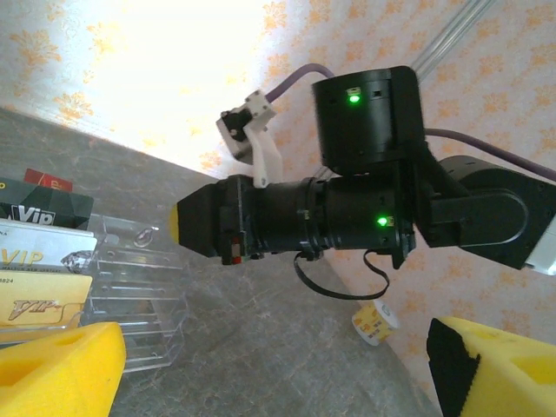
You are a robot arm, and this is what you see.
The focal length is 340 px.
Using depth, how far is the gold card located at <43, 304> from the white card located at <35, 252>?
A string stretched from the gold card located at <43, 304> to the white card located at <35, 252> would measure 4.2 centimetres.
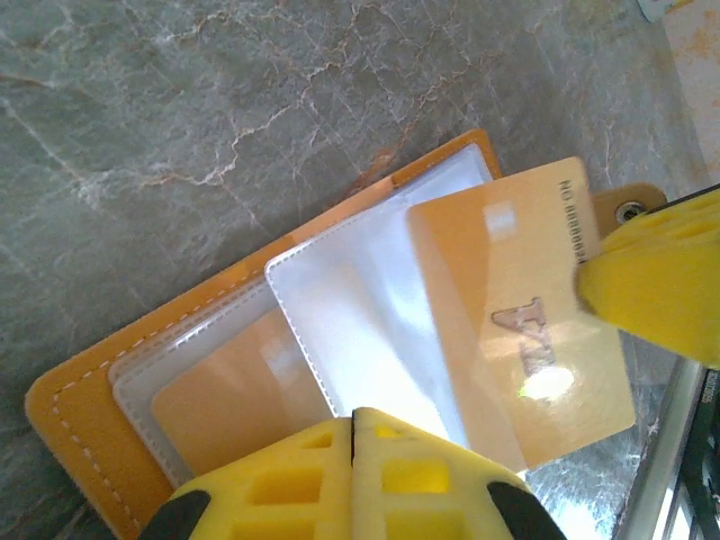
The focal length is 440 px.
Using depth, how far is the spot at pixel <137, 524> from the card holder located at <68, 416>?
A string stretched from the spot at pixel <137, 524> to the card holder located at <68, 416> would measure 2.3 centimetres.
